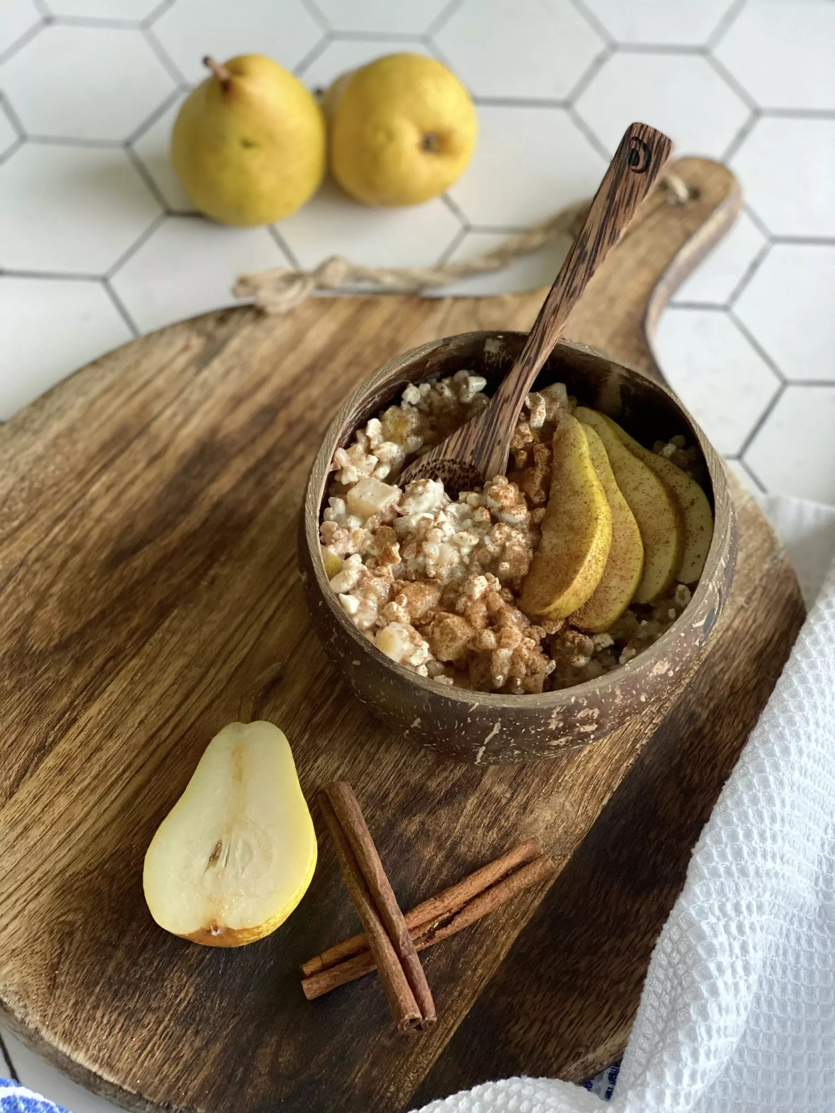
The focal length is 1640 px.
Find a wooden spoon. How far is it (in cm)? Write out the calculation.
Position in the image: (571, 281)
Edge pixels: (448, 491), (658, 134)
Apparent span = sqrt((658 - 448)^2 + (491 - 134)^2) = 414 px
True span ≈ 12.4 cm
Distance = focal length * true span / apparent span = 1640 * 12.4 / 414 = 49.1 cm
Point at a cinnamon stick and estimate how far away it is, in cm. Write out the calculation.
Position in the image: (431, 927)
Edge pixels: (304, 992), (553, 863)
Apparent span = sqrt((553 - 304)^2 + (992 - 863)^2) = 280 px
True span ≈ 8.4 cm
Distance = focal length * true span / apparent span = 1640 * 8.4 / 280 = 49.2 cm
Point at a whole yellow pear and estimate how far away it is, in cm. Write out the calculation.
Position in the image: (250, 141)
Edge pixels: (245, 224), (254, 54)
Apparent span = sqrt((254 - 245)^2 + (224 - 54)^2) = 170 px
True span ≈ 6.3 cm
Distance = focal length * true span / apparent span = 1640 * 6.3 / 170 = 60.8 cm
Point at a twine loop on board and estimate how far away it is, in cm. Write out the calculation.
Position in the image: (417, 279)
Edge pixels: (236, 296), (690, 196)
Apparent span = sqrt((690 - 236)^2 + (296 - 196)^2) = 465 px
True span ≈ 17.4 cm
Distance = focal length * true span / apparent span = 1640 * 17.4 / 465 = 61.4 cm
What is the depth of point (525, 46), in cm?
72.9
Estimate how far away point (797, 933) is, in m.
0.493
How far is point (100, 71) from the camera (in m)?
0.709
